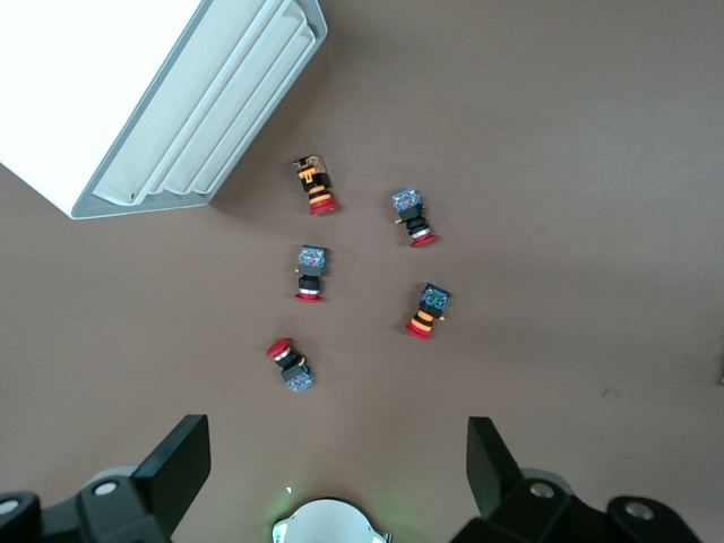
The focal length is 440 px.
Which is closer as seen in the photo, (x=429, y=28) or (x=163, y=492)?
(x=163, y=492)

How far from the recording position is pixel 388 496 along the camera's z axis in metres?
0.710

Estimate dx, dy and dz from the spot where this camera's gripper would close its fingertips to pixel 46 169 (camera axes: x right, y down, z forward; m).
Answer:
(-0.234, -0.144, 0.168)

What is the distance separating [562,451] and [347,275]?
0.436m

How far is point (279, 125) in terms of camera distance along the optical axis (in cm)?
59.9

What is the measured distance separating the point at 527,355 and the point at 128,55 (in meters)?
0.602

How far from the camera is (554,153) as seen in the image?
591mm

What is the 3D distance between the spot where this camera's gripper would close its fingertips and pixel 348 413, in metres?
0.541

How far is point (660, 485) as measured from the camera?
2.254 ft

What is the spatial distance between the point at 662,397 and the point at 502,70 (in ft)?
1.752

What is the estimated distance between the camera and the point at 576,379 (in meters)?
0.656

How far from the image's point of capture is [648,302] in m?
0.628

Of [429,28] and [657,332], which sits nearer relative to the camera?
[429,28]

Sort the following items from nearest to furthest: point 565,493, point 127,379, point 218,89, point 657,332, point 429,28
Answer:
point 565,493 < point 218,89 < point 429,28 < point 657,332 < point 127,379

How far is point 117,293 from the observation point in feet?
2.161

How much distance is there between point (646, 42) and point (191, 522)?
38.92 inches

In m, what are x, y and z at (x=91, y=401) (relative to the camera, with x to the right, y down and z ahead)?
(-0.441, 0.200, 0.698)

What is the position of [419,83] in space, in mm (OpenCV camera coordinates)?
(71, -257, 581)

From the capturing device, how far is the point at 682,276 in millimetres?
618

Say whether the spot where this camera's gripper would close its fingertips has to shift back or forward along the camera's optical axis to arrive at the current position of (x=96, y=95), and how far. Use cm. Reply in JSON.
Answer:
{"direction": "forward", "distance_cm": 15.6}

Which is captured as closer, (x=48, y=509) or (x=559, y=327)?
(x=48, y=509)

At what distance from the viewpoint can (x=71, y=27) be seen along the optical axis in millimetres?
311

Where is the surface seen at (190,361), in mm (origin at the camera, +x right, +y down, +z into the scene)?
(-271, 132, 676)

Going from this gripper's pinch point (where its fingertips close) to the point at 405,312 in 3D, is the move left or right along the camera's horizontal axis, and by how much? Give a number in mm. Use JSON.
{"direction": "right", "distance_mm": 69}

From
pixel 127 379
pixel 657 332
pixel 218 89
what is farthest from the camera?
pixel 127 379

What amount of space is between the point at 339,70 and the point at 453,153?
0.187 m

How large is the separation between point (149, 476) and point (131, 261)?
0.612 metres
